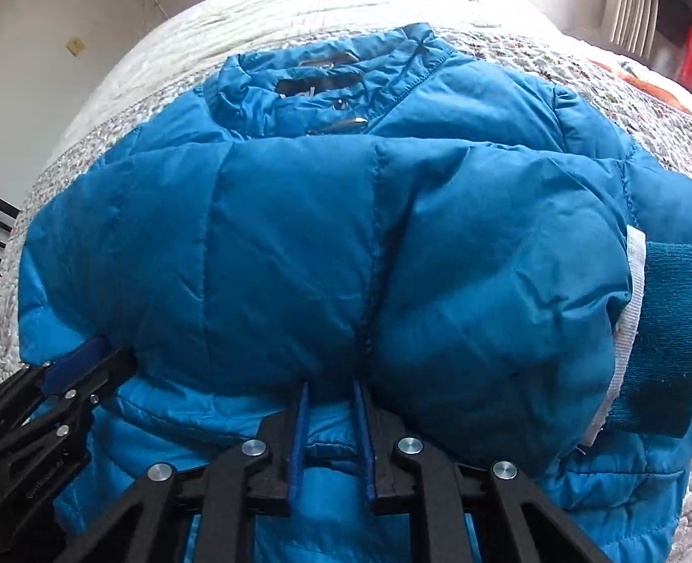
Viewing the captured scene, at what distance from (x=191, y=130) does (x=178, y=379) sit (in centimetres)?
15.6

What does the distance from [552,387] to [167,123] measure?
26.6 cm

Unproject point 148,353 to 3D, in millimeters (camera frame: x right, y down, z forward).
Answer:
(-102, 35, 134)

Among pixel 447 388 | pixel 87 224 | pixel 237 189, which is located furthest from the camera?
pixel 87 224

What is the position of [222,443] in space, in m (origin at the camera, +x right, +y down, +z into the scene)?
(-0.051, 0.067, 0.110)

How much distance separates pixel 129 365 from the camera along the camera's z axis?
0.446 ft

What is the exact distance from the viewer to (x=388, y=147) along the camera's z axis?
0.11 m

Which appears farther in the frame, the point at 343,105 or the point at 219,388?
the point at 343,105

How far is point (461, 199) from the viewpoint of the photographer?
0.10 metres

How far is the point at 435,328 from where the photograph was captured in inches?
3.65

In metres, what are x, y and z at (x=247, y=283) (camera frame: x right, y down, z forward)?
(-0.037, 0.000, 0.112)

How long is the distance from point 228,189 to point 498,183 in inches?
3.94

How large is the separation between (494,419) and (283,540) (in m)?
0.09

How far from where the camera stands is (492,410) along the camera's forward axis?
0.09 metres

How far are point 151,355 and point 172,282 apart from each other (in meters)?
0.05

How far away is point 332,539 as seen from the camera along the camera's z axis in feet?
0.26

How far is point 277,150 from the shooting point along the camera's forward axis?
0.384 ft

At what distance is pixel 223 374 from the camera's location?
0.394 feet

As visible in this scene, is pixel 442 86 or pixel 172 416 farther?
pixel 442 86

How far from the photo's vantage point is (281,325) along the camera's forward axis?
11.1cm

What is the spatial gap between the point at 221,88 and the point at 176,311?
161 millimetres

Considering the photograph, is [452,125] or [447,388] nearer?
[447,388]

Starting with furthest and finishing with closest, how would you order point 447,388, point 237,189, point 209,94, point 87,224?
1. point 209,94
2. point 87,224
3. point 237,189
4. point 447,388
